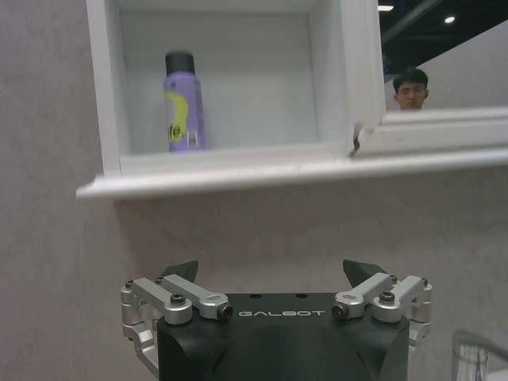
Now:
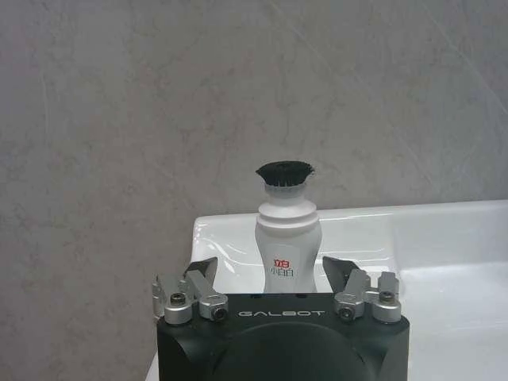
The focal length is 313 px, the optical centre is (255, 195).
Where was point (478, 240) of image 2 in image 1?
out of view
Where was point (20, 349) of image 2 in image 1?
out of view
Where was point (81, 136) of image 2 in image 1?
out of view
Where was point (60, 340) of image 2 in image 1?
out of view
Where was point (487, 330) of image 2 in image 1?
out of view
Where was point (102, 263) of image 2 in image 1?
out of view
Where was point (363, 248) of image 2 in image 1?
out of view
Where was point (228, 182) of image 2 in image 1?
out of view
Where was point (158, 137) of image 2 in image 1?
out of view
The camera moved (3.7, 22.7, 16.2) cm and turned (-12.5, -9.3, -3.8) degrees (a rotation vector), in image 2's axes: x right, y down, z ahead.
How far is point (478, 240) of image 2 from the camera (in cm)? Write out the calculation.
Match in image 1: out of view, so can't triangulate
Depth by eye ~ 34.9 cm
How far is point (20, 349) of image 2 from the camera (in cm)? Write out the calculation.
Match in image 1: out of view, so can't triangulate
Depth by eye ~ 40.0 cm
